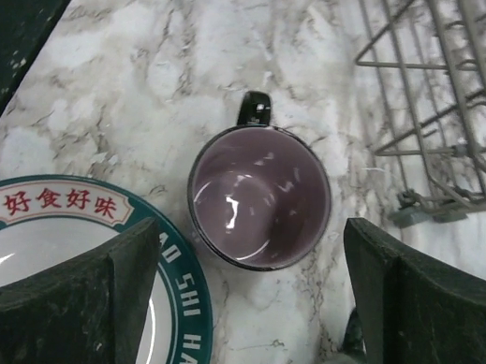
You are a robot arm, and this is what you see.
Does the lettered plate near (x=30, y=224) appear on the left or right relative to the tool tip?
left
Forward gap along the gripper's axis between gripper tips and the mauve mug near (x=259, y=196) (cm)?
9.9
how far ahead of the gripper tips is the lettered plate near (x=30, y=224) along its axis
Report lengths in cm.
5.1
